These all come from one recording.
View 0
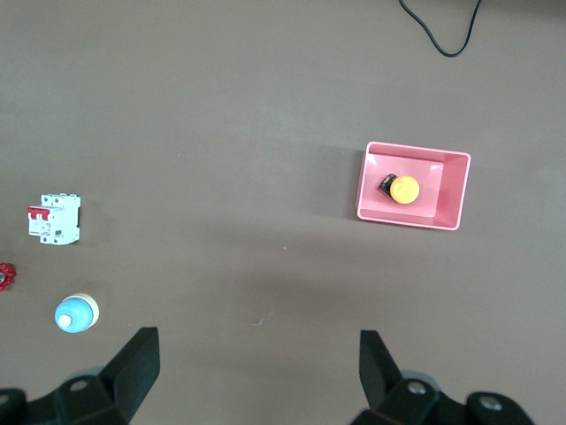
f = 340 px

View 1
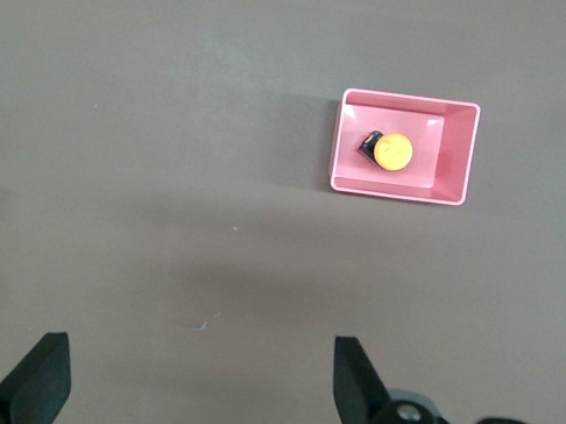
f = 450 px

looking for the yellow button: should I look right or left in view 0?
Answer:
right
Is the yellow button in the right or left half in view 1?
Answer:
right
